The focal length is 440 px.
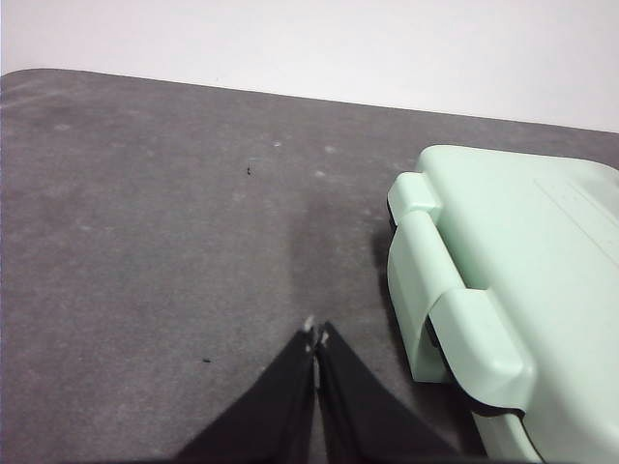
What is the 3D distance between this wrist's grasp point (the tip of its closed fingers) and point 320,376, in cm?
1.5

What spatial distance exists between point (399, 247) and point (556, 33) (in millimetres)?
573

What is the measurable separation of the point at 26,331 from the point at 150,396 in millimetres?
89

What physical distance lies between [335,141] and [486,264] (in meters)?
0.371

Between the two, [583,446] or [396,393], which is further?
[396,393]

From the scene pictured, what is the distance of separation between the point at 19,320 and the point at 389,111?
1.905 ft

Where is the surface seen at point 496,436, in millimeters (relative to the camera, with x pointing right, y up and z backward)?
(83, -95, -204)

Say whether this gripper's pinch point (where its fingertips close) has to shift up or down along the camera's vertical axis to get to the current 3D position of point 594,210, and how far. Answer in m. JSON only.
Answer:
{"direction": "up", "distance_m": 0.043}

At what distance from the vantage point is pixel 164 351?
25.7 centimetres

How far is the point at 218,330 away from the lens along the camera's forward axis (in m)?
0.276

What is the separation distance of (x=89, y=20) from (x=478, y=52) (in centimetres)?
56.4

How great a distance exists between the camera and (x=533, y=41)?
0.665 m

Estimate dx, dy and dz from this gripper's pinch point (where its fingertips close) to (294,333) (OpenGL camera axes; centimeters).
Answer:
(-1.5, -3.5, -16.0)

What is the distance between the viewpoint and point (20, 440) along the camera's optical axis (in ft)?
0.669

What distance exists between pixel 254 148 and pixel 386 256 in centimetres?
22.6

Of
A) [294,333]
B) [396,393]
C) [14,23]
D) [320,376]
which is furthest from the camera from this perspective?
[14,23]

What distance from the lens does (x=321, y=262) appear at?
1.144ft

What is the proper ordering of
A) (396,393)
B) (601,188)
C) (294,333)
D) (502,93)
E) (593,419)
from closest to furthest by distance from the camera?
(593,419)
(396,393)
(294,333)
(601,188)
(502,93)

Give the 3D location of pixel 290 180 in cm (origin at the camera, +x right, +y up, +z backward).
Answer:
(-2.7, 5.5, -45.8)

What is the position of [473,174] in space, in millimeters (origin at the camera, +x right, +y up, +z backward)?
(107, 40, -301)

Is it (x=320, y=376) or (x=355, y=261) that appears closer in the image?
(x=320, y=376)

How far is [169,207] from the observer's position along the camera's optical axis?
1.261 ft

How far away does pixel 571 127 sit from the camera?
749 millimetres

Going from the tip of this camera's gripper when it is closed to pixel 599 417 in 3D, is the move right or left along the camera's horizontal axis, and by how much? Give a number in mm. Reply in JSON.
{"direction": "right", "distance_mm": 97}

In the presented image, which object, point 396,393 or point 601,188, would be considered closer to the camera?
point 396,393

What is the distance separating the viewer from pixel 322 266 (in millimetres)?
344

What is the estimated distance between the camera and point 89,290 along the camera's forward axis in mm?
289
